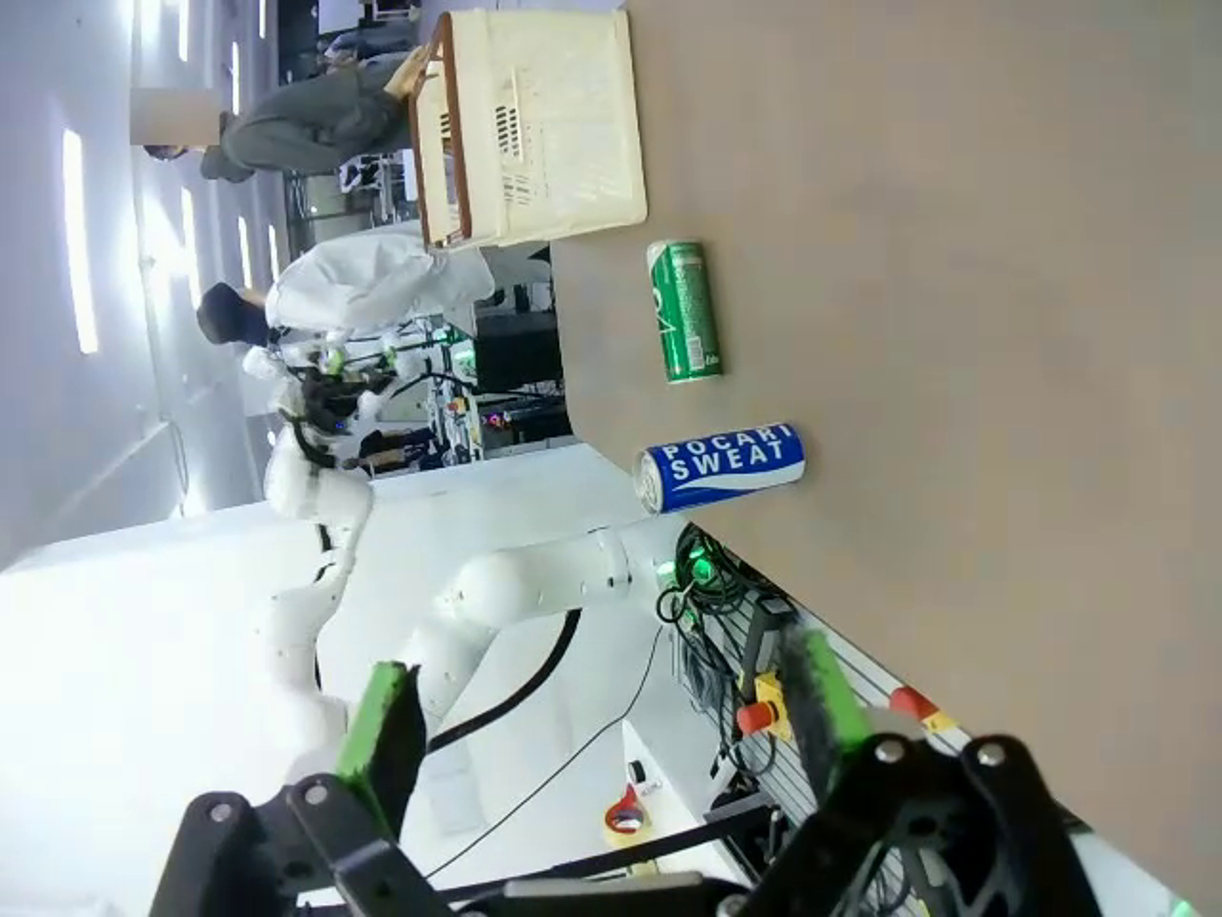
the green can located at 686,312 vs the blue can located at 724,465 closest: The blue can.
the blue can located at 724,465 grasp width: 51 millimeters.
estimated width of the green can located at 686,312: 56 millimeters.
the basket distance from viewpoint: 645 millimeters.
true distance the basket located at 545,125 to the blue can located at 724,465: 406 millimeters.
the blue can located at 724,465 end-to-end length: 138 millimeters.
